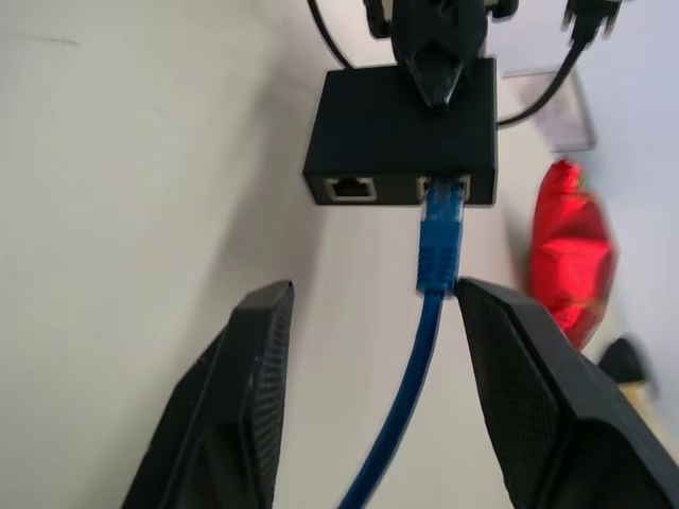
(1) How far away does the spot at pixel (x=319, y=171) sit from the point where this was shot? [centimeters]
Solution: 13.6 cm.
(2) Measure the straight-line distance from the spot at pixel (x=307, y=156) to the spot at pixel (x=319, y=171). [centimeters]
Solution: 0.8 cm.
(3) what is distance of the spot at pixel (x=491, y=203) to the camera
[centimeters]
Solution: 13.9 cm.
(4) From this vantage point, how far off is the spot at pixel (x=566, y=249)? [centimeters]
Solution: 38.0 cm.
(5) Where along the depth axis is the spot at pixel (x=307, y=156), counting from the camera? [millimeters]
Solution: 140 mm.
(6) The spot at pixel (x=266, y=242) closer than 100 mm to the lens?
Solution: No.
